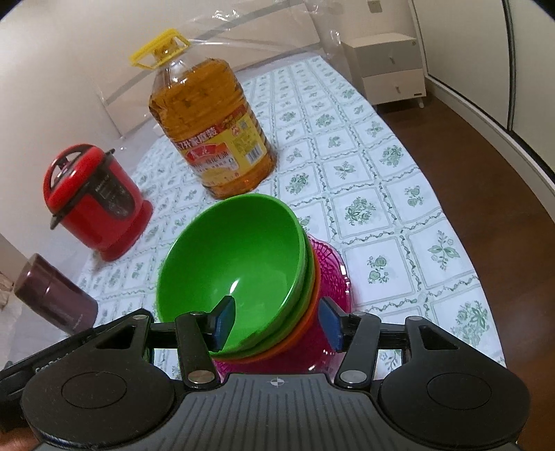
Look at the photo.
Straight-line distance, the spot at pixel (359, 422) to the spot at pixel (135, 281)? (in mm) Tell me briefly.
Estimated: 525 millimetres.
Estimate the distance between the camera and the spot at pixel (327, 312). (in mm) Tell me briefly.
It's roughly 112 millimetres from the lens.
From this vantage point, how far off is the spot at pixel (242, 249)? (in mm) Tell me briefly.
273 millimetres, roughly.
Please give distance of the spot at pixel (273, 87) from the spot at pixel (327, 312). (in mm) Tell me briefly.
Close to 1018 millimetres.
